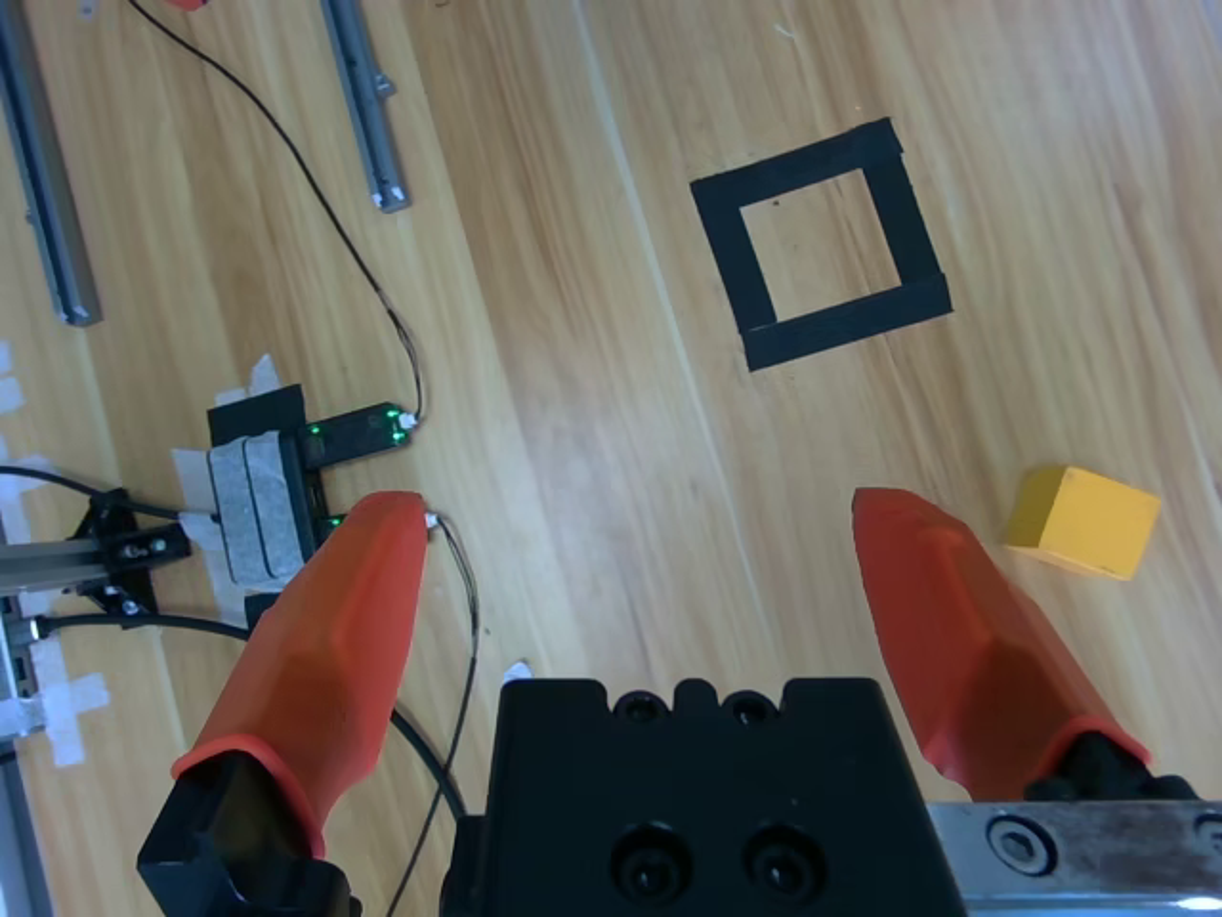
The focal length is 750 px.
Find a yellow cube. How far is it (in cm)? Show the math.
Location: (1083, 522)
Endpoints: (1064, 569), (1099, 473)
Size in pixels = sqrt((1099 - 1064)**2 + (569 - 473)**2) = 102 px
Physical size ~ 4.3 cm
Distance from the camera = focal length * physical size / size in pixels = 750 * 4.3 / 102 = 31.6 cm
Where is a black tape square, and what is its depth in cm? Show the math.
Location: (821, 247)
Endpoints: (722, 279), (918, 215)
Size in pixels = sqrt((918 - 722)**2 + (279 - 215)**2) = 206 px
Physical size ~ 10.0 cm
Distance from the camera = focal length * physical size / size in pixels = 750 * 10.0 / 206 = 36.4 cm
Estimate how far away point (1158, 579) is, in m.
0.348
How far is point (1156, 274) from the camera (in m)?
0.352
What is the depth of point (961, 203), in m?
0.363
